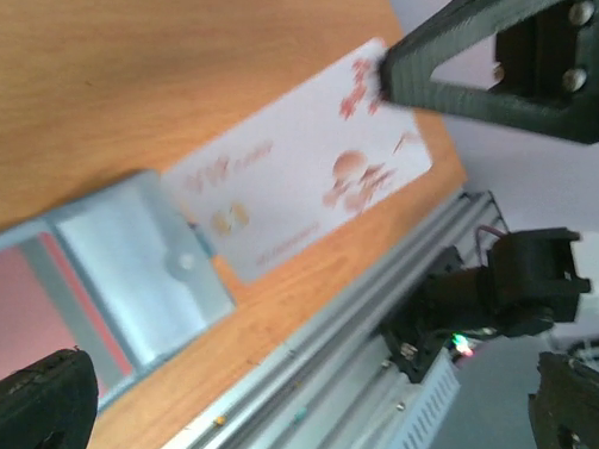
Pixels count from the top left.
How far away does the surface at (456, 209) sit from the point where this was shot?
Relative to the camera, the surface at (456, 209) sits at a depth of 0.638 metres.
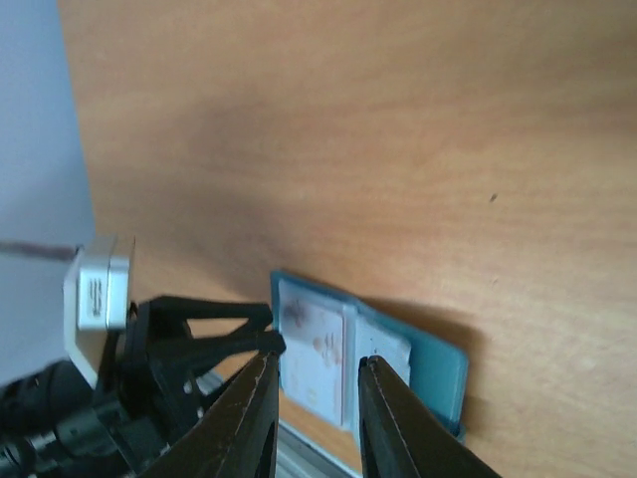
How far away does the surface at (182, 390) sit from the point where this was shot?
Relative to the camera, the surface at (182, 390) sits at a depth of 0.219 metres.
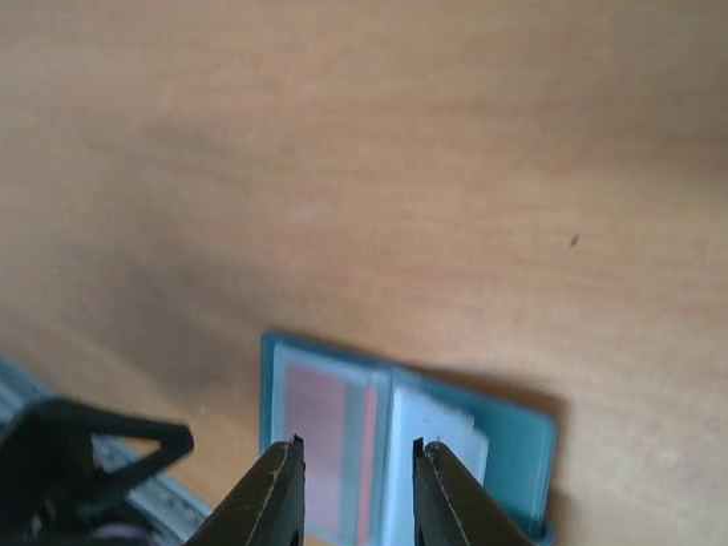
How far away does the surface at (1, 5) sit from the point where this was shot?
Relative to the camera, the surface at (1, 5) sits at a depth of 0.432 metres.
